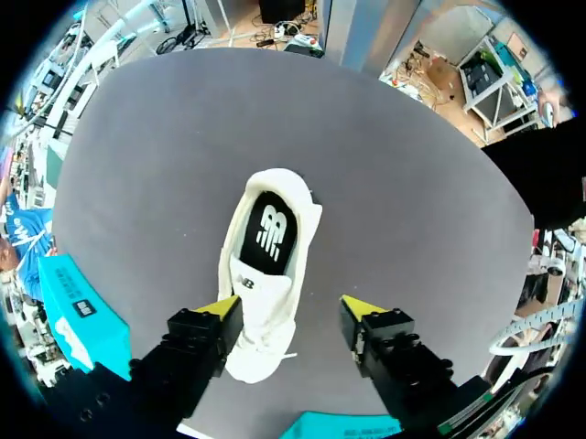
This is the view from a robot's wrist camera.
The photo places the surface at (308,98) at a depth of 0.263 m.
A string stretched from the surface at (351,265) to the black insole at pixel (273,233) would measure 0.119 m.
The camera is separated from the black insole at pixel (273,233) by 0.218 m.
